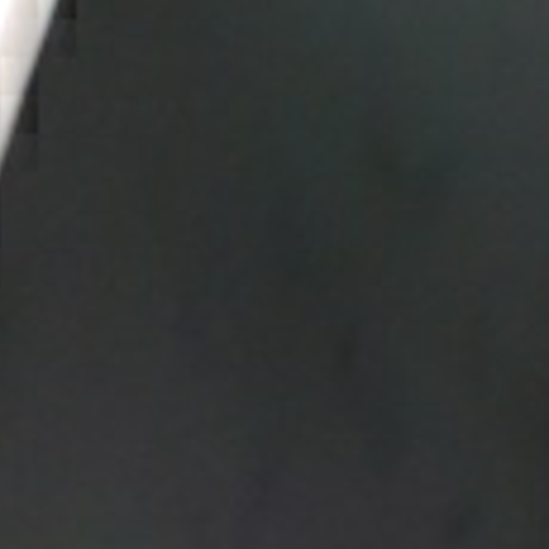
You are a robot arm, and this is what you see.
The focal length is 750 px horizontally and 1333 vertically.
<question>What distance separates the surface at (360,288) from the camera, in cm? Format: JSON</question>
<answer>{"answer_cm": 20.6}</answer>
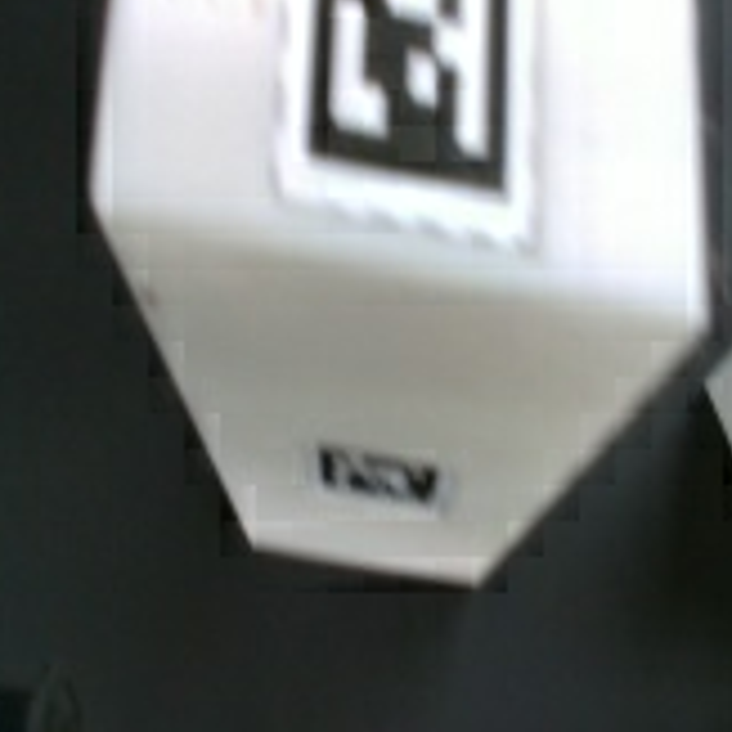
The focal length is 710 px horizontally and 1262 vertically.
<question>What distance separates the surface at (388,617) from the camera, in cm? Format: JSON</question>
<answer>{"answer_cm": 17.8}</answer>
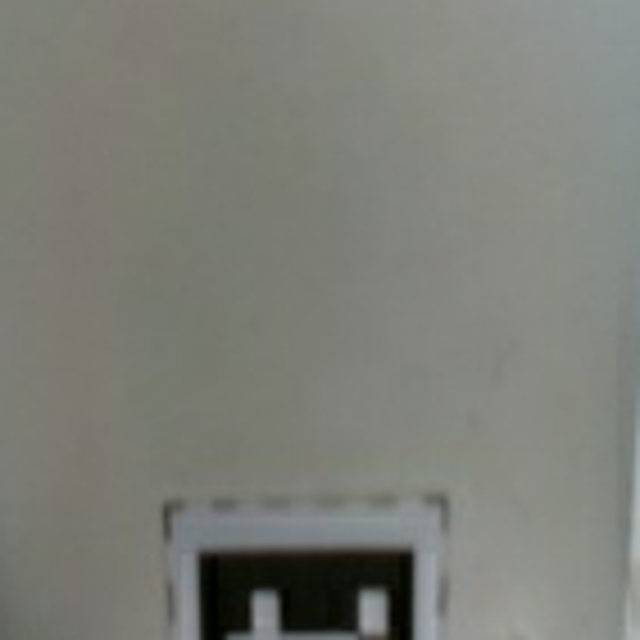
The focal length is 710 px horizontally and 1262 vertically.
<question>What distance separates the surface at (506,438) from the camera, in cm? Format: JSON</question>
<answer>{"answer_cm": 7.3}</answer>
